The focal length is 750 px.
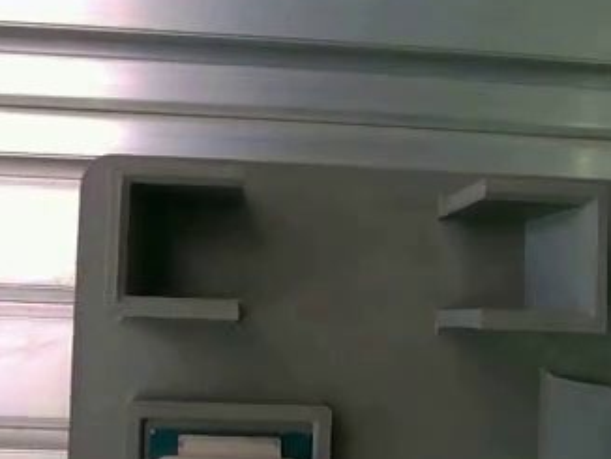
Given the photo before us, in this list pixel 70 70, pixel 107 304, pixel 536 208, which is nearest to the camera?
pixel 107 304

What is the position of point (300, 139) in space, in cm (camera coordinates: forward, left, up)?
(23.4, 0.2, 2.8)

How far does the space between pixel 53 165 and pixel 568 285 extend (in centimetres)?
15.4

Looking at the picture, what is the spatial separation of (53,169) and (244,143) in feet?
0.19

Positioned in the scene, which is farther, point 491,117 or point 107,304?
point 491,117

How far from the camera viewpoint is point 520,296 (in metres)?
0.23

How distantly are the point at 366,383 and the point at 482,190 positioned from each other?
0.224 feet

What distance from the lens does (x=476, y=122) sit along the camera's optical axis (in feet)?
0.79

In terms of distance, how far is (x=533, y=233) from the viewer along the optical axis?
22.7 centimetres

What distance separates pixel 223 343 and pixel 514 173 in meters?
0.11

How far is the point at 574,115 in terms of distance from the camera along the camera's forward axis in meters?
0.25

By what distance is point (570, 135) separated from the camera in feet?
0.80

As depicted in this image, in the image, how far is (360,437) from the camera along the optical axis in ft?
0.72

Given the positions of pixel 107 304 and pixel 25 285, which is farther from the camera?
pixel 25 285

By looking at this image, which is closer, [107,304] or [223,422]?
[107,304]

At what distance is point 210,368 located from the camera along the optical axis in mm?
216

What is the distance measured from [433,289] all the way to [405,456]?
5.1cm

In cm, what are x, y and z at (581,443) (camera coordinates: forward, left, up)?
(20.6, -7.6, -5.9)

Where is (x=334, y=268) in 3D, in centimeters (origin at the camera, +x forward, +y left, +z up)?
(22.4, -0.9, -1.2)

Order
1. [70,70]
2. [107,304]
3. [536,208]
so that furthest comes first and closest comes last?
[70,70] > [536,208] > [107,304]

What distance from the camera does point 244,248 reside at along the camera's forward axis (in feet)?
0.73

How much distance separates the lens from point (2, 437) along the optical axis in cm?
21.5

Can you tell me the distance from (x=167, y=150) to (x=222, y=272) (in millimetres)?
42
